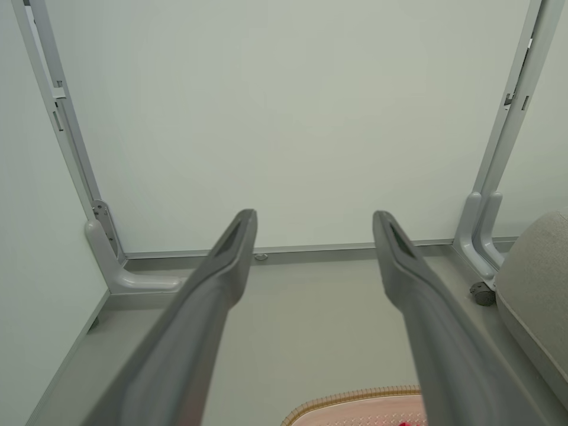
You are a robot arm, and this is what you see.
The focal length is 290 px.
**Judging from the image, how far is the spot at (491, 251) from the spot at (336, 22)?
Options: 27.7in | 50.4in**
27.7in

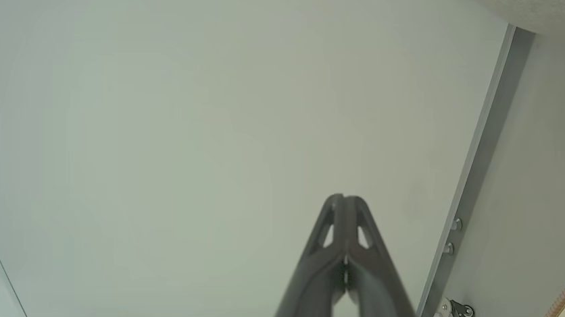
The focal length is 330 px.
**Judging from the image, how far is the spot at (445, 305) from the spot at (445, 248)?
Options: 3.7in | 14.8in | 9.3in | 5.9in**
5.9in

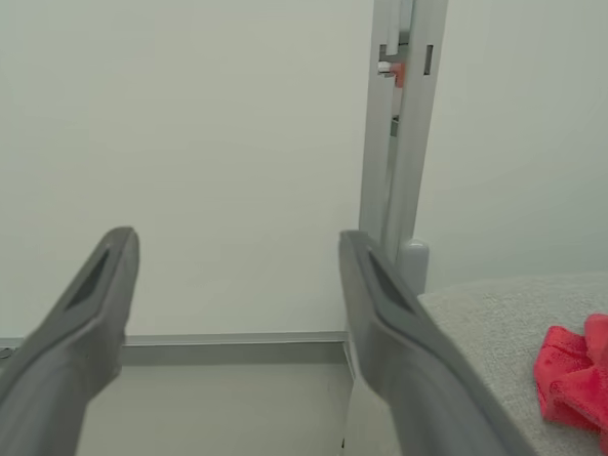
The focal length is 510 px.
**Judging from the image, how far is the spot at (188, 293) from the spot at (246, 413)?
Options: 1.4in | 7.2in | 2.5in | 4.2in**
7.2in

